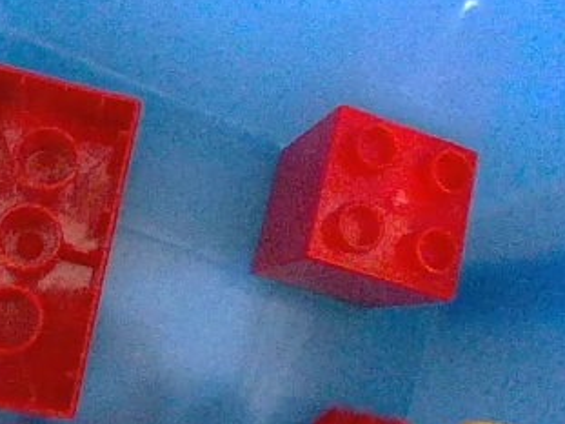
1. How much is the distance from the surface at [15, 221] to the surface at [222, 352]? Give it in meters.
Around 0.056 meters.
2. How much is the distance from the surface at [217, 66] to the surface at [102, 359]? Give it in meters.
Around 0.068 meters.
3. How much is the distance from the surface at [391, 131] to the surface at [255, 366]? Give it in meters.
Around 0.062 meters.
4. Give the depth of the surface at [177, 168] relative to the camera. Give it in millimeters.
Approximately 165 millimeters.
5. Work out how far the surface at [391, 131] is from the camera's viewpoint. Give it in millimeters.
It's roughly 143 millimeters from the lens.
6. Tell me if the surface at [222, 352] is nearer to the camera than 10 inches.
yep
